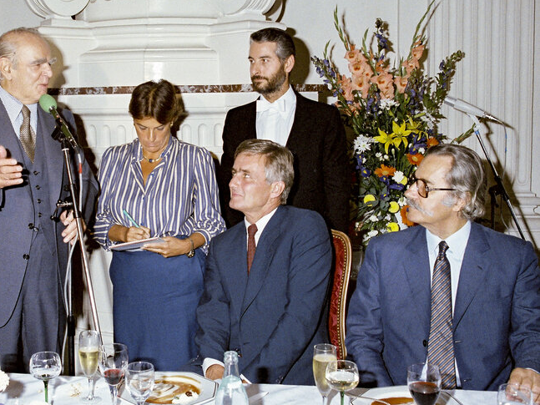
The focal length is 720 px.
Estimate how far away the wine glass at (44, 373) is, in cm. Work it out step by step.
Edges: (60, 357), (44, 400)
Actual size across the view ≈ 12.6 cm
Size in the image = √((60 − 44)² + (400 − 357)²) = 46 px
Depth = focal length × actual size ÷ size in the image = 720 × 12.6 ÷ 46 = 197.2 cm
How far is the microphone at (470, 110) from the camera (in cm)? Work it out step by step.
Edges: (446, 96), (503, 124)
Actual size across the view ≈ 35.6 cm
Size in the image = √((503 − 446)² + (124 − 96)²) = 64 px
Depth = focal length × actual size ÷ size in the image = 720 × 35.6 ÷ 64 = 400.5 cm
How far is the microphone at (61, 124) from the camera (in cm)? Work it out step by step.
Edges: (42, 95), (78, 147)
Actual size across the view ≈ 24.2 cm
Size in the image = √((78 − 42)² + (147 − 95)²) = 63 px
Depth = focal length × actual size ÷ size in the image = 720 × 24.2 ÷ 63 = 276.6 cm
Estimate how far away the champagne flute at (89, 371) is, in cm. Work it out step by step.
Edges: (89, 330), (89, 404)
Actual size across the view ≈ 20.6 cm
Size in the image = 404 − 330 = 74 px
Depth = focal length × actual size ÷ size in the image = 720 × 20.6 ÷ 74 = 200.4 cm
